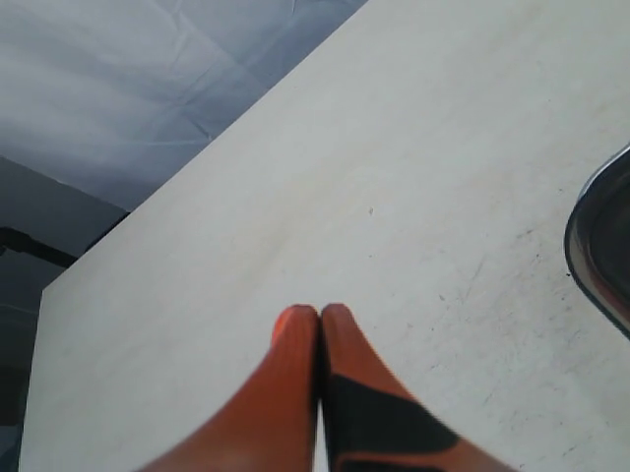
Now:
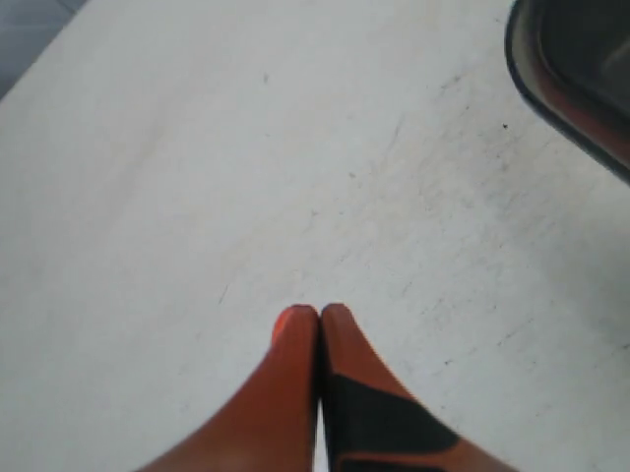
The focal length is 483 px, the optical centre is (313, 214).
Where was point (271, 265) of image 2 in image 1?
hidden
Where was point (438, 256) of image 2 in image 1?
[514, 374]
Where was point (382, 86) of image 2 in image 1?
[467, 229]
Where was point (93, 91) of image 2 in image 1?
[225, 204]
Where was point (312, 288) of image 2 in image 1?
hidden
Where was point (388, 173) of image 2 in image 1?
[472, 300]
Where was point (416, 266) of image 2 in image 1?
[495, 381]
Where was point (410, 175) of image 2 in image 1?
[491, 304]
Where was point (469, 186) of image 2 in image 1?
[539, 319]
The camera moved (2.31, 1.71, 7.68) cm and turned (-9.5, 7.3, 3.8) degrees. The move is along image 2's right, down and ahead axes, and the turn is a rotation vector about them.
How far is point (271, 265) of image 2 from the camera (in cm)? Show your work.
Same point in image 1: hidden, so can't triangulate
Estimated depth ≈ 25.8 cm
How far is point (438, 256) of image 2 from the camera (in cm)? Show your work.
Same point in image 1: (514, 374)
Lens distortion: small
Without the rotation = (514, 374) rotated by (9.5, -7.3, -3.8) degrees = (446, 274)
Parallax in y = 274 − 256 = 18 px
Pixels from centre = 274 − 214 = 60 px
Depth = (focal length × move down − pixels from centre × move ahead) / parallax = (483 × 1.71 − 60 × 7.68) / 18 = (825.93 − 460.8) / 18 = 365.13 / 18 = 20.3 cm
